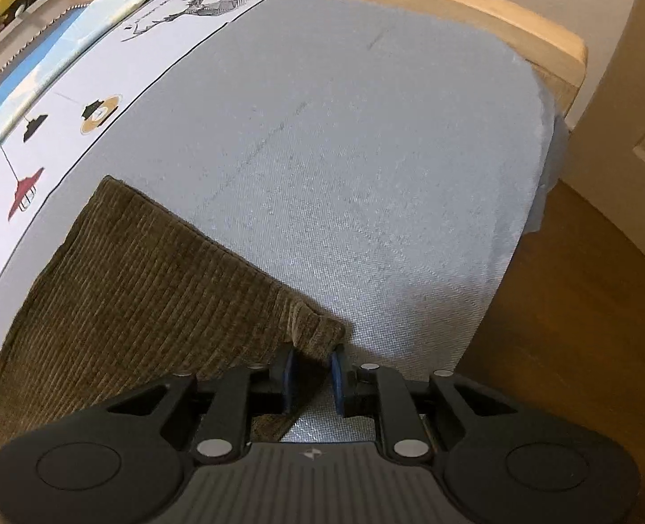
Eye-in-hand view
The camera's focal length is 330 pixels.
What's the 3D distance pixel (395, 47) to pixel (288, 141), in centimetres? 15.1 centimetres
Is pixel (125, 206) nearer to the point the photo was taken from than pixel (395, 47)? Return a boolean. True
Depth to pixel (120, 65), please. (in centimetres) 33.9 centimetres
